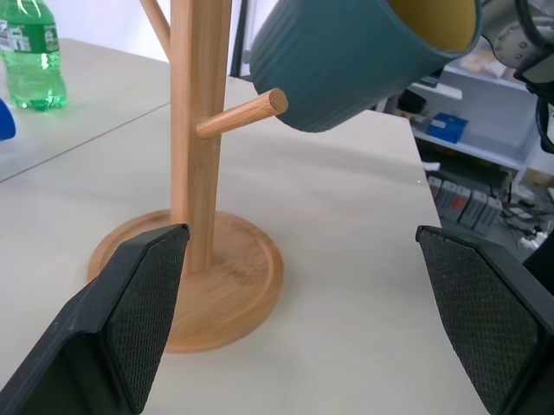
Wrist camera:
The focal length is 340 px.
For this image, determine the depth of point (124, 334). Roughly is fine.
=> Approx. 6 centimetres.
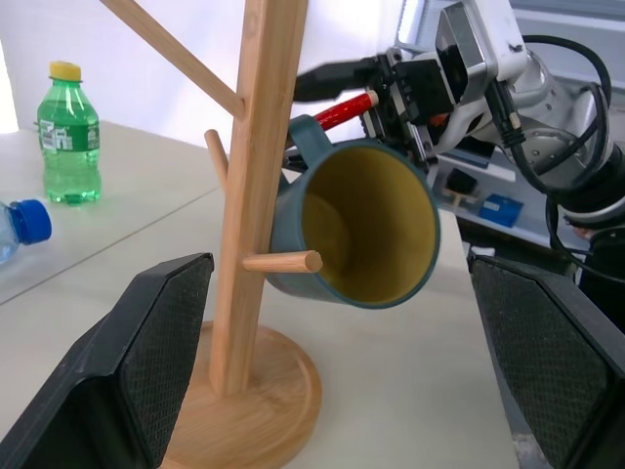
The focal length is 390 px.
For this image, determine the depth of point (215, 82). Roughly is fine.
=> Approx. 17 centimetres.
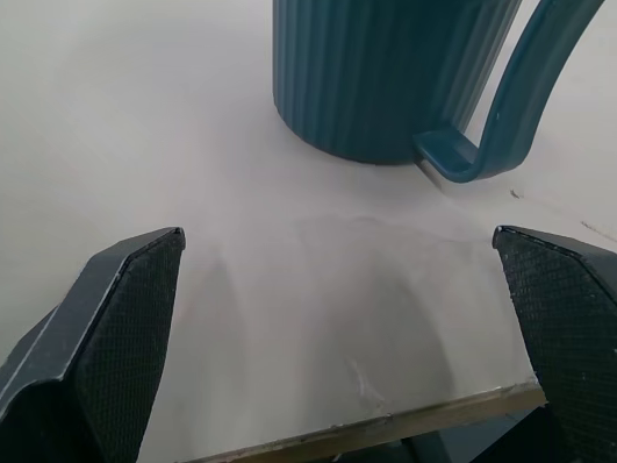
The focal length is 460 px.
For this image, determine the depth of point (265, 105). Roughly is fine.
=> Approx. 19 centimetres.
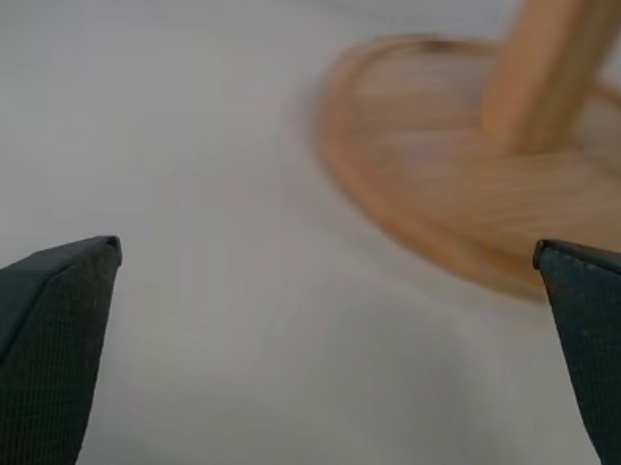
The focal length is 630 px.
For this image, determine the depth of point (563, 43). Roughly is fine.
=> Approx. 18 centimetres.
